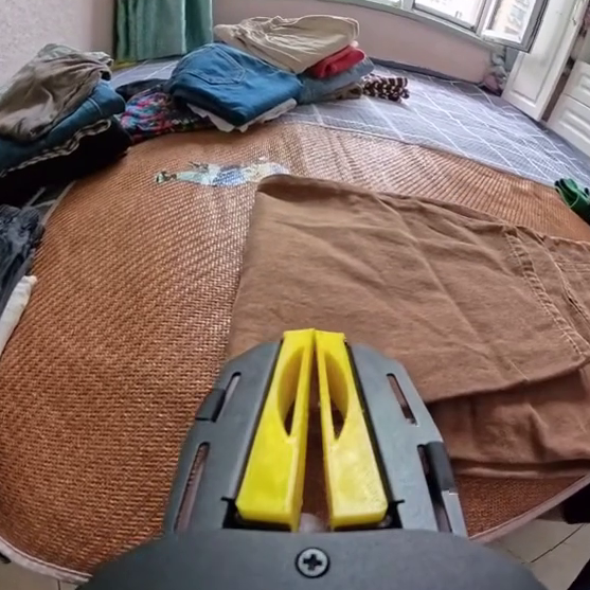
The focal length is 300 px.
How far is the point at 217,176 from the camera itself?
567 millimetres

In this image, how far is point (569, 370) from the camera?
323 millimetres

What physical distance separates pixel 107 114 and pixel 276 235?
498mm

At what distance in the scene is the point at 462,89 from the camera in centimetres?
227.6

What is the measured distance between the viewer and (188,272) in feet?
1.212

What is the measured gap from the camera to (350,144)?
76.8cm

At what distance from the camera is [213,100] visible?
27.30 inches

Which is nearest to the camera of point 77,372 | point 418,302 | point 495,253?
point 77,372

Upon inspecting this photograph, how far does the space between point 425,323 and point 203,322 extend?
10.43 inches

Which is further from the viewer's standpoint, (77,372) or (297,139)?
(297,139)

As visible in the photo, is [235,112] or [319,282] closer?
[319,282]

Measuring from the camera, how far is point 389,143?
838 millimetres

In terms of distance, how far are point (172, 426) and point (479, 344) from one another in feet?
1.218

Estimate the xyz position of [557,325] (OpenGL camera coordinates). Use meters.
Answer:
(0.450, -0.039, -0.388)

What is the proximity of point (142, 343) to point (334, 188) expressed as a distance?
392 millimetres

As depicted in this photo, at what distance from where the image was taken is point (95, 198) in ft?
1.615

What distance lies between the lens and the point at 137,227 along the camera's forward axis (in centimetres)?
42.8

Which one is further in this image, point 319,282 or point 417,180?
point 417,180

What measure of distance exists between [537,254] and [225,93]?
85.4cm

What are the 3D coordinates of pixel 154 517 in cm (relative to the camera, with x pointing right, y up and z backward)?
(-13.0, -19.1, -20.1)

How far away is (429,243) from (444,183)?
1.322 feet

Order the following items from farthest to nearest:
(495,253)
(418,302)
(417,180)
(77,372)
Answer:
(417,180), (495,253), (418,302), (77,372)

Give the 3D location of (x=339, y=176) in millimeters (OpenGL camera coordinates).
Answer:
(92, 257, -617)
